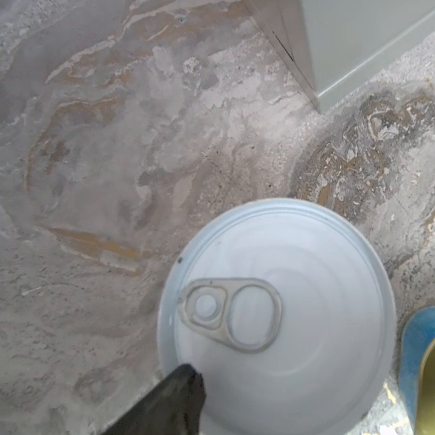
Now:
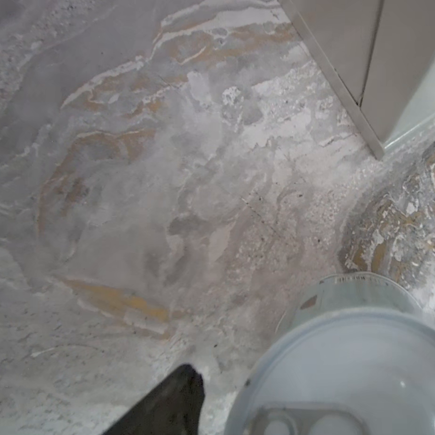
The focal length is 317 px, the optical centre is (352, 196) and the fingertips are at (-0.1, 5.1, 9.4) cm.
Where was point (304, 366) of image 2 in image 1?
[228, 249]
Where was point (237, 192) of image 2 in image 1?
[197, 146]
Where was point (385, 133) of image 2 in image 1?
[314, 81]
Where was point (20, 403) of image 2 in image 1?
[12, 336]
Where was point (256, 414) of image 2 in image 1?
[189, 288]
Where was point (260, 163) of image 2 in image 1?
[217, 121]
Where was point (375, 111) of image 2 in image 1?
[299, 58]
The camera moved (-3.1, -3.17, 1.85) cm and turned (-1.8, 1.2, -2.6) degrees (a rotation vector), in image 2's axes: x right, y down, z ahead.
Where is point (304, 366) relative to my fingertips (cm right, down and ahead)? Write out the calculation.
Match in image 1: (228, 249)
Lens distortion: small
With the camera's turn undone = (228, 249) rotated by (1.8, -1.2, 2.6) degrees = (219, 233)
Parallax in y = 233 - 366 = -133 px
Pixels from centre = 233 - 196 = 37 px
Depth = (focal length * move down - pixels from centre * move ahead) / parallax = (317 * (-3.17) - 37 * 1.85) / (-133) = (-1004.89 - 68.45) / (-133) = -1073.34 / (-133) = 8.1 cm
Right of the camera ~ -1.2 cm
Down from the camera ~ 4.0 cm
From the fingertips = (right, down, depth) - fingertips = (-1.2, 4.0, 8.1) - (-0.1, 5.1, 9.4) = (-1.1, -1.1, -1.3) cm
If I closed now, would that point be between the fingertips? maybe
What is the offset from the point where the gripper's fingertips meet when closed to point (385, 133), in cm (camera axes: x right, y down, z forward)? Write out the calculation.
Match in image 1: (314, 81)
Lens distortion: small
With the camera's turn undone = (314, 81) rotated by (1.8, -1.2, 2.6) degrees = (312, 67)
Parallax in x = 312 - 385 = -73 px
Pixels from centre = 312 - 352 = -40 px
Depth = (focal length * move right - pixels from centre * move ahead) / parallax = (317 * (-3.1) - (-40) * 1.85) / (-73) = (-982.7 - (-74)) / (-73) = -908.7 / (-73) = 12.4 cm
Right of the camera ~ 1.3 cm
Down from the camera ~ -2.3 cm
From the fingertips = (right, down, depth) - fingertips = (1.3, -2.3, 12.4) - (-0.1, 5.1, 9.4) = (1.4, -7.4, 3.0) cm
If I closed now, would that point be between the fingertips? no
